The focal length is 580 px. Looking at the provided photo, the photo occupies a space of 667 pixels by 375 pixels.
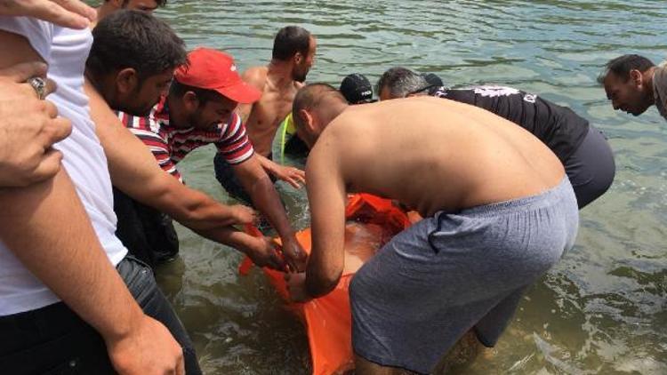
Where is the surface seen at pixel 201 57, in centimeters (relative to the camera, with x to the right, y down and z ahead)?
(-69, -68, 302)

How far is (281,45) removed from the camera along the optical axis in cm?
485

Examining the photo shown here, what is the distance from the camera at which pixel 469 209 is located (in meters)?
2.25

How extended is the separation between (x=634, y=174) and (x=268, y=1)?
9.37 metres

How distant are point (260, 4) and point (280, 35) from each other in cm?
808

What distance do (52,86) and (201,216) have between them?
1511 mm

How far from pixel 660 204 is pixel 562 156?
228 cm

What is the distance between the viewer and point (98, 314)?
1.22 metres

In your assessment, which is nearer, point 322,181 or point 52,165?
point 52,165

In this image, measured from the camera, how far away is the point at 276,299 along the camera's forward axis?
349 cm

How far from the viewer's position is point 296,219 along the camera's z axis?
15.4 ft

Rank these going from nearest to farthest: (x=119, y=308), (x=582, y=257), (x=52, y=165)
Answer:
1. (x=52, y=165)
2. (x=119, y=308)
3. (x=582, y=257)

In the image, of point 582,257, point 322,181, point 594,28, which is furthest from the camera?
point 594,28

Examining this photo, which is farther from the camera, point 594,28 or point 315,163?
point 594,28

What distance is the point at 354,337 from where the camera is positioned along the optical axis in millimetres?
2482

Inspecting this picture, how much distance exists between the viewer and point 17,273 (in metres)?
1.17

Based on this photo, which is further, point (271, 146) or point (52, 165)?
point (271, 146)

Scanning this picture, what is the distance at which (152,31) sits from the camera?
2270 millimetres

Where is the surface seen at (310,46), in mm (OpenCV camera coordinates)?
(-195, -1211, 4973)

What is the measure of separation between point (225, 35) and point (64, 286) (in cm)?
903

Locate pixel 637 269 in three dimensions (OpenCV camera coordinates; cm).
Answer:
(217, 59, 414)

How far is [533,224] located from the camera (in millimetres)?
2234

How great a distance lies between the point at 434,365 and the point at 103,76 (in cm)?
183
